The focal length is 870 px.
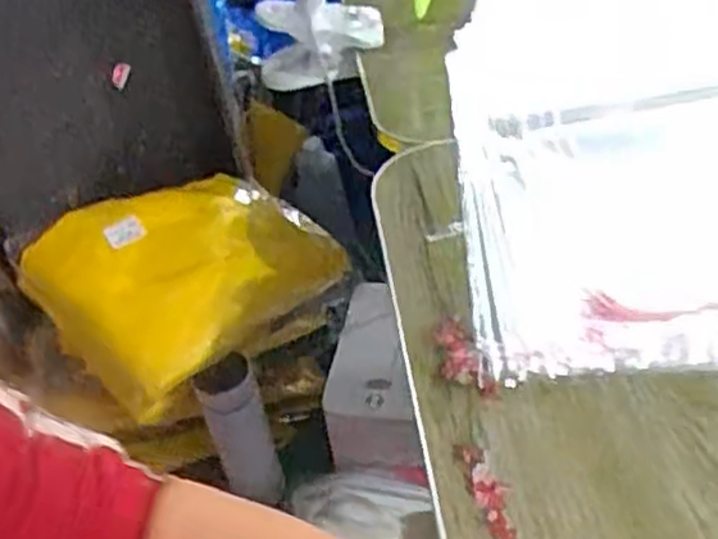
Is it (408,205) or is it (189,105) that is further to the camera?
(189,105)

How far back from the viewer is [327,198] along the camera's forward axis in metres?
1.25

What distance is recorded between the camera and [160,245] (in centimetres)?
90.9

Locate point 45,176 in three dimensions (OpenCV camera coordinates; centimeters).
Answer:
(-37.3, -11.1, 104.6)

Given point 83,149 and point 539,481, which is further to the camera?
point 83,149

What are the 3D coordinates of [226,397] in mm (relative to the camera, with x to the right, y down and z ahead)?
(-130, 125, 859)

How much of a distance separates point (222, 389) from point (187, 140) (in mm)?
335

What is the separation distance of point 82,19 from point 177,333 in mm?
363

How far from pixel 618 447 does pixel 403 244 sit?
0.742ft

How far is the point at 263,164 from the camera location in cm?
125.9

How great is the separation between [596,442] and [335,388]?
0.54m

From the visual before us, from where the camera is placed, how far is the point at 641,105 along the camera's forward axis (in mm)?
732

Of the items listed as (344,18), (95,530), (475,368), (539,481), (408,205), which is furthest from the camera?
(344,18)

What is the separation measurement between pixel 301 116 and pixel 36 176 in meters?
0.35

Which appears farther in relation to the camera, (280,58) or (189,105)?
(189,105)

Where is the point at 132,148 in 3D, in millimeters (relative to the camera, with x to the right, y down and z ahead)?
(-268, -144, 1040)

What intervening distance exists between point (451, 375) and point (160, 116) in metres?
0.60

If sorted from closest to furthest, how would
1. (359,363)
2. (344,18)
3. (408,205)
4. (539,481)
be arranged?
(539,481) → (408,205) → (344,18) → (359,363)

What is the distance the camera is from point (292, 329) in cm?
96.9

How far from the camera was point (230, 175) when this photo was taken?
1.03 metres

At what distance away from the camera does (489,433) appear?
511 mm

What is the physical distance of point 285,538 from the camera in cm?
34.7

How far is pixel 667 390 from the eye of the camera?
519 millimetres
